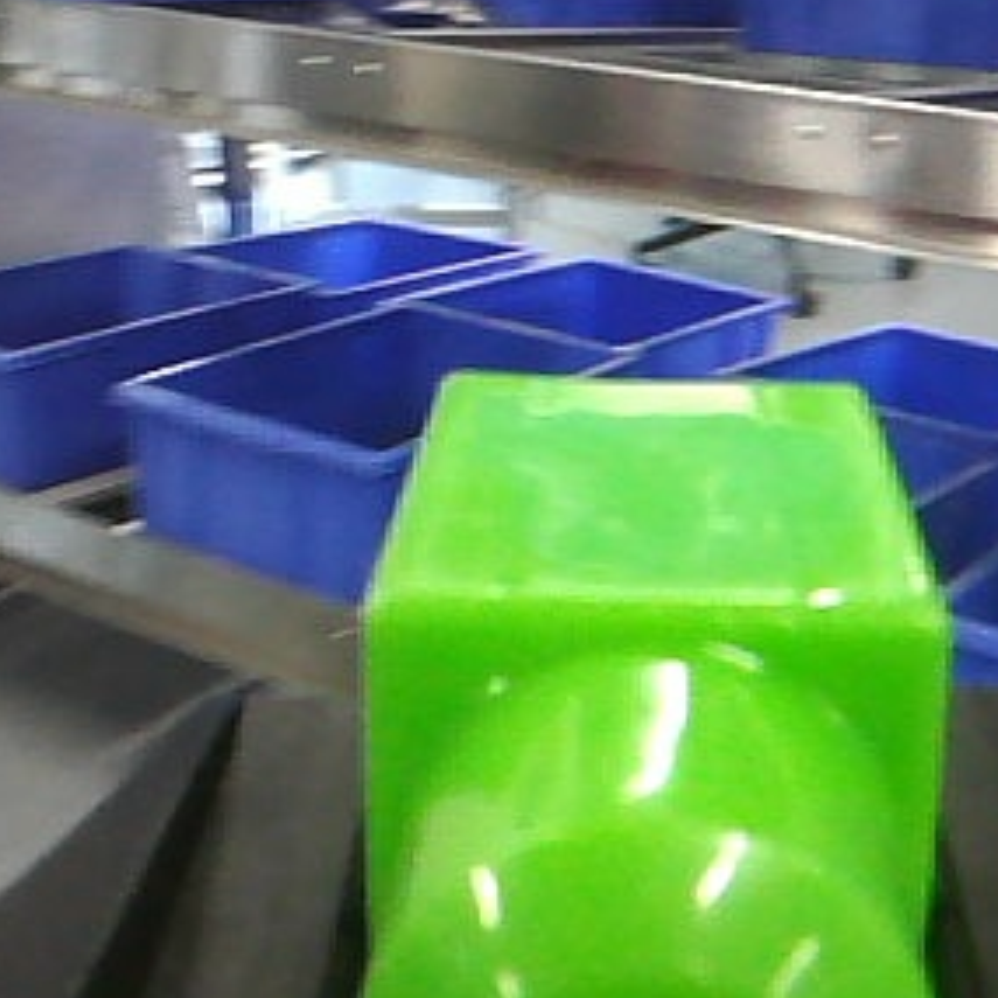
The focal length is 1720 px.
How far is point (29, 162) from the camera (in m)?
2.209
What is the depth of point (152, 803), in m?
0.100
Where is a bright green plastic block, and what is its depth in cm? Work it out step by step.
Pixel: (653, 569)
Endpoints: (366, 801), (941, 811)
Apparent span = √((941 − 366)² + (811 − 801)²) = 575 px
Actual span ≈ 3.0 cm
Depth = focal length × actual span ÷ apparent span = 1720 × 3.0 ÷ 575 = 9.0 cm
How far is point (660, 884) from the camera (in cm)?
8.2
